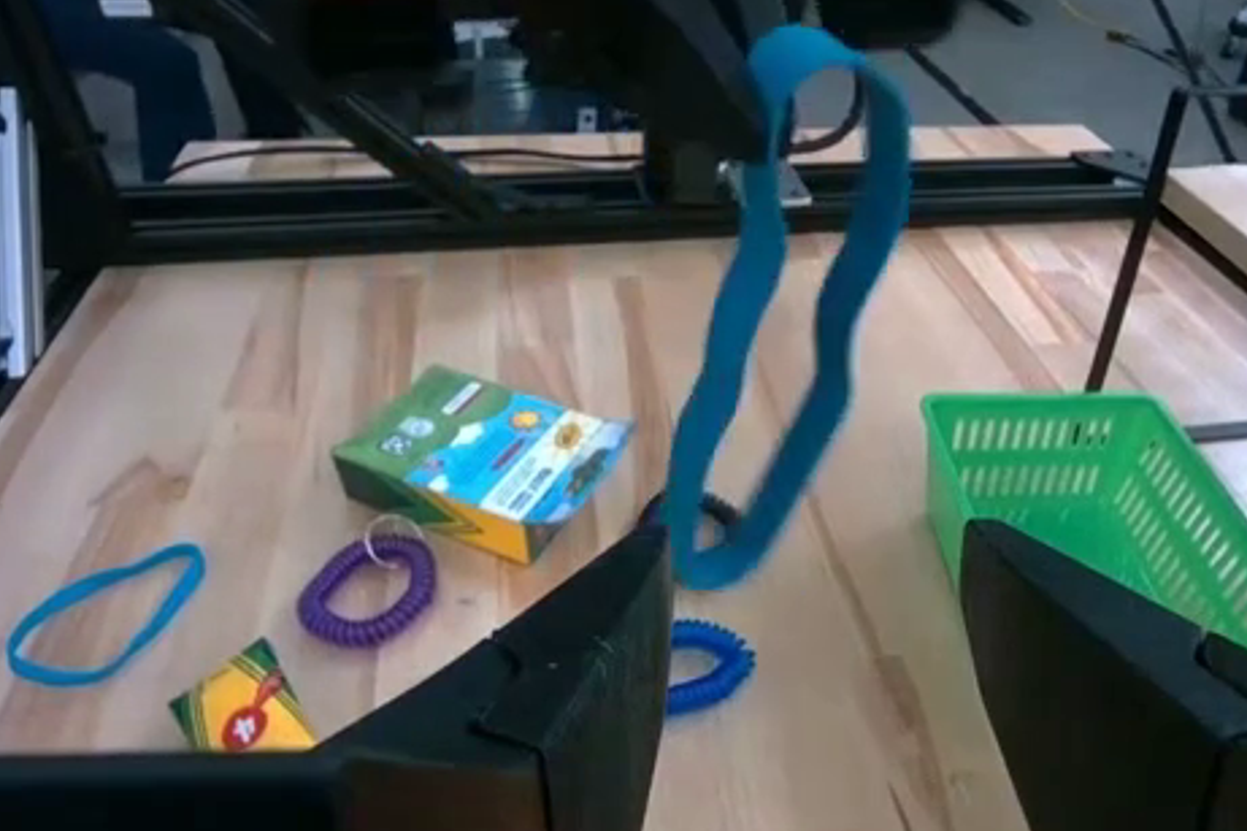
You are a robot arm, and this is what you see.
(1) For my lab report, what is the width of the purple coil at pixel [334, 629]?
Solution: About 0.051 m, judging by the image.
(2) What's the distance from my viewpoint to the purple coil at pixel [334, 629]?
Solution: I'd say 0.331 m.
